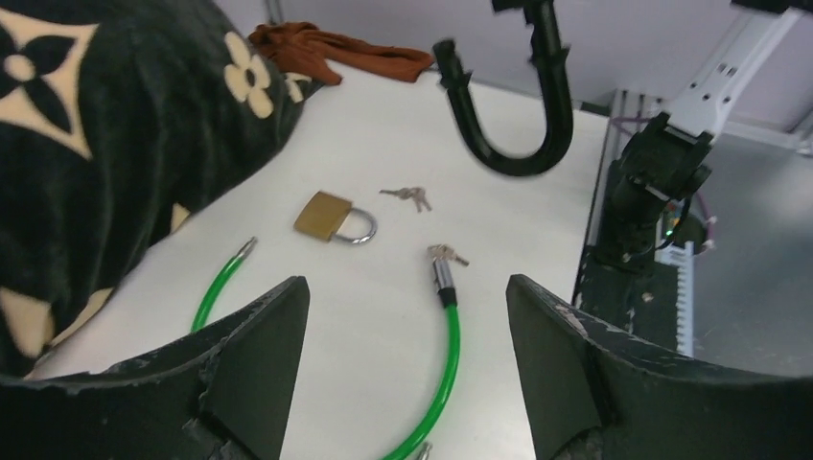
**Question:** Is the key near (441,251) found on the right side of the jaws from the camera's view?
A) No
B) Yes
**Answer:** B)

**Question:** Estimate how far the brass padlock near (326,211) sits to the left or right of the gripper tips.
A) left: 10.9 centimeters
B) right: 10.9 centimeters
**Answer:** A)

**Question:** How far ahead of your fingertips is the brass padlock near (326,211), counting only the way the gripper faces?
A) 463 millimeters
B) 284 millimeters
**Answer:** B)

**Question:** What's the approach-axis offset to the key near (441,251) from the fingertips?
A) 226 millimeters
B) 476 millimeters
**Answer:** A)

